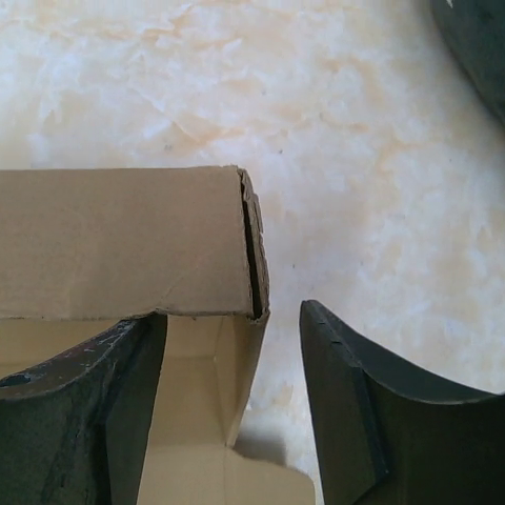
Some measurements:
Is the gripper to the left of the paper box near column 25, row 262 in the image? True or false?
False
